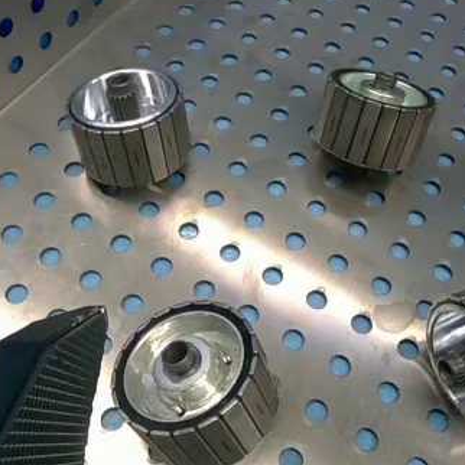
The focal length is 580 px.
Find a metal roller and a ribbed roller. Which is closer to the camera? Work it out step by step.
Metal roller: pixel (195, 389), depth ≈ 13.8 cm
Ribbed roller: pixel (376, 114), depth ≈ 18.8 cm
Depths: 13.8 < 18.8
Answer: metal roller
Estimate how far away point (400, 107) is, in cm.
18.6
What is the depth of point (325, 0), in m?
0.267
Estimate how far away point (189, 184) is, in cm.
20.7
